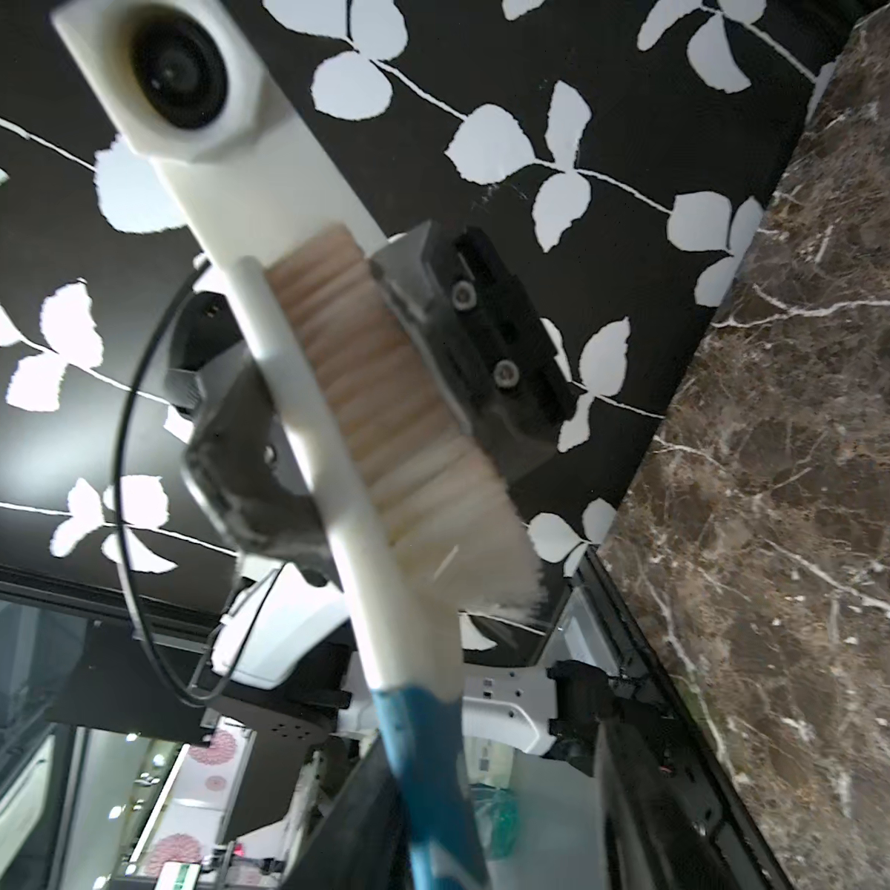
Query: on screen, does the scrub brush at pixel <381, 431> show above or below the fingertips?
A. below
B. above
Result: B
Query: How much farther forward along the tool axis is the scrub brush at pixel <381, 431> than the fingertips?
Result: 0.017 m
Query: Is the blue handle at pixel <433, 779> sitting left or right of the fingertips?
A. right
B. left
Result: B
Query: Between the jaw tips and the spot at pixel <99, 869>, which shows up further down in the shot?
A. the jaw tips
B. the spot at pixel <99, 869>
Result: B
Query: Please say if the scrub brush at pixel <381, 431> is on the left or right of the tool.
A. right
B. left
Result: B
